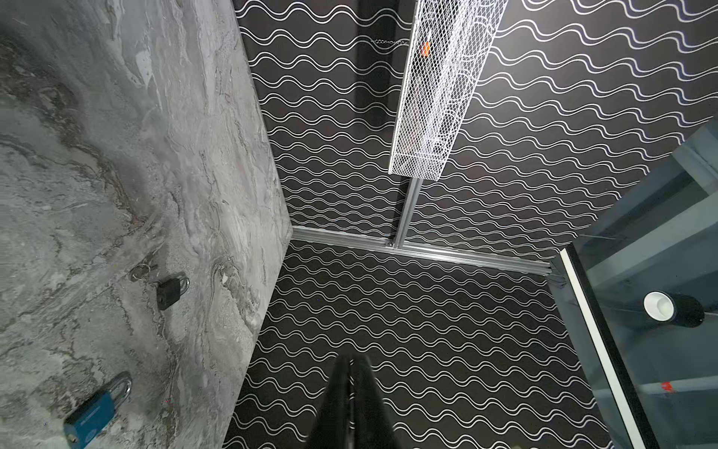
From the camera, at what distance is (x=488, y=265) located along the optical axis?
0.892 metres

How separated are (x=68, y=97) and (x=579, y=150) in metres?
0.861

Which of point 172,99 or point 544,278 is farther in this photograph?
point 544,278

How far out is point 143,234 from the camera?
309 mm

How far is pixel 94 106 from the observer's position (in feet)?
0.786

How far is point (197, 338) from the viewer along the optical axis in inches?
17.22

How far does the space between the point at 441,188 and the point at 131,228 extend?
669 mm

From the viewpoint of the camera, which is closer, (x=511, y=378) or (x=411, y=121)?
(x=411, y=121)

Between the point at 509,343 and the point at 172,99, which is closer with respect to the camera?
the point at 172,99

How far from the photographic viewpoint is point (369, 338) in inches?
29.44

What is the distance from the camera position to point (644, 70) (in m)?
0.458

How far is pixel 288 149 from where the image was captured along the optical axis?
0.689 metres

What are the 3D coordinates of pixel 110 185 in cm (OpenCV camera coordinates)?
(-25.3, -2.4, 26.2)

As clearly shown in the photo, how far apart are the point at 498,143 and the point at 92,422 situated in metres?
0.789

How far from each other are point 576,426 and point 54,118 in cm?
105.0

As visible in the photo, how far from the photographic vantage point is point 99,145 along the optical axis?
0.247 meters

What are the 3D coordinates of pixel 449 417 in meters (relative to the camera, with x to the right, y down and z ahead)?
(0.242, 0.483, 0.627)

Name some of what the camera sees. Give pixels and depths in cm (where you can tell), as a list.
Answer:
- black padlock (169,292): 35.0 cm
- key ring (140,271)
- blue padlock (98,411): 26.7 cm
